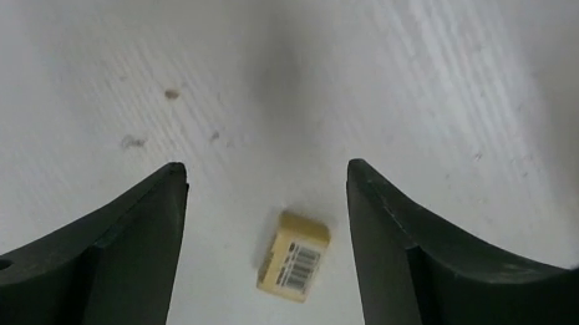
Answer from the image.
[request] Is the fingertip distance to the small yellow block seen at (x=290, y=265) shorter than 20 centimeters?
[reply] yep
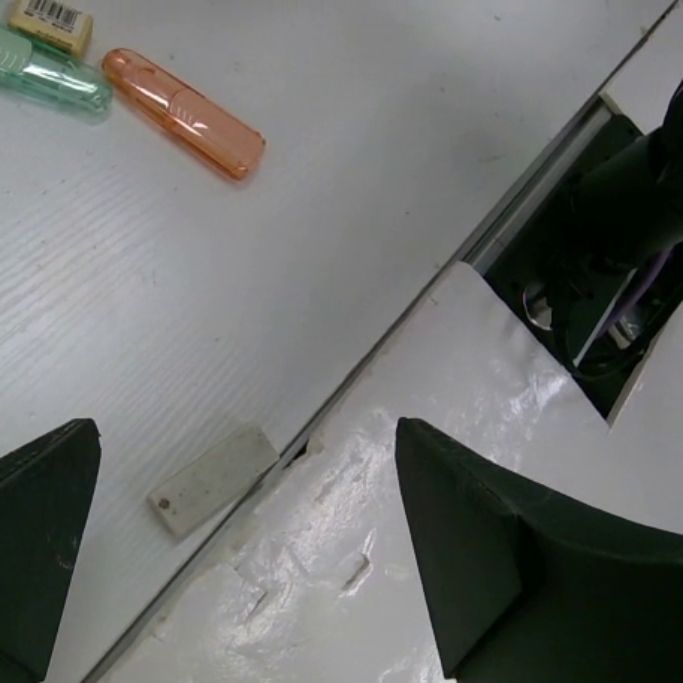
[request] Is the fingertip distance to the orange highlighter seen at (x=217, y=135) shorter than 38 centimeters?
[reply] yep
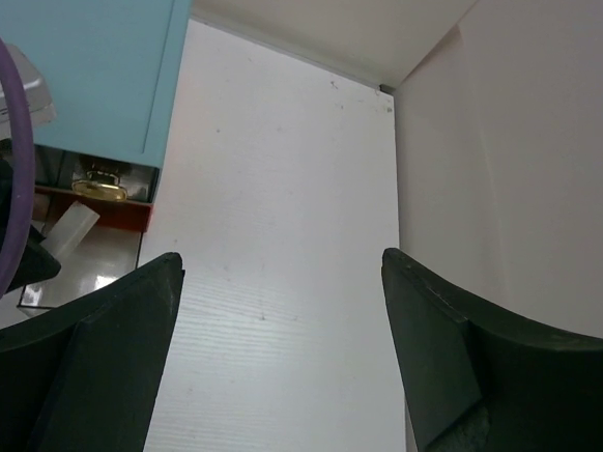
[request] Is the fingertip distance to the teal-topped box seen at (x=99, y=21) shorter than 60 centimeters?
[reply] yep
